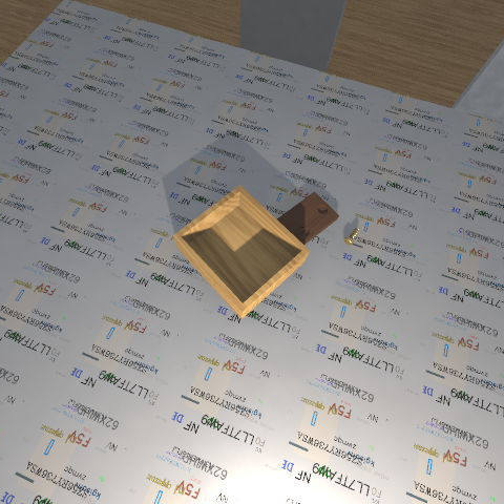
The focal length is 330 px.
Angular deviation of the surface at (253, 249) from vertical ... 90 degrees
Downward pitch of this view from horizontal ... 67 degrees
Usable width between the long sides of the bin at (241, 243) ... 12.0 centimetres
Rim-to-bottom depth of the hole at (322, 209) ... 0.3 centimetres
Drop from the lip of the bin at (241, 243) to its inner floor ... 4.3 centimetres
